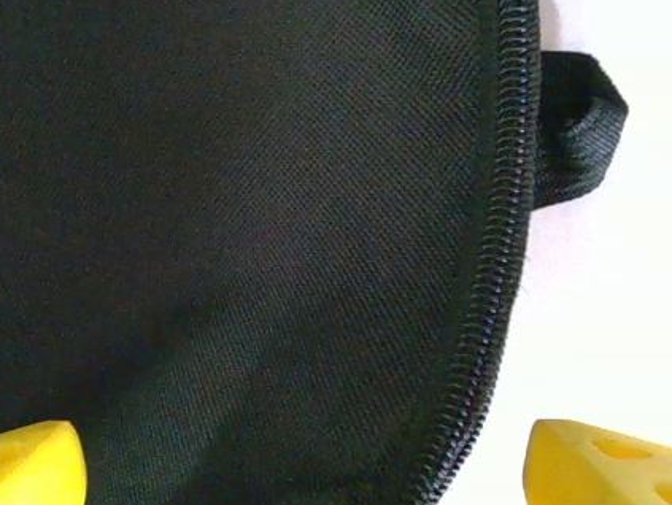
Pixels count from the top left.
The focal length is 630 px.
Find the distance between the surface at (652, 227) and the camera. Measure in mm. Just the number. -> 185
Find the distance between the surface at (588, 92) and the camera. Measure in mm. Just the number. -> 161
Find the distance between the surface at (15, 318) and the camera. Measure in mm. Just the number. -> 155
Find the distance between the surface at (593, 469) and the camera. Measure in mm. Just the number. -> 78
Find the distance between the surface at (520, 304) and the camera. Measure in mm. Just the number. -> 196
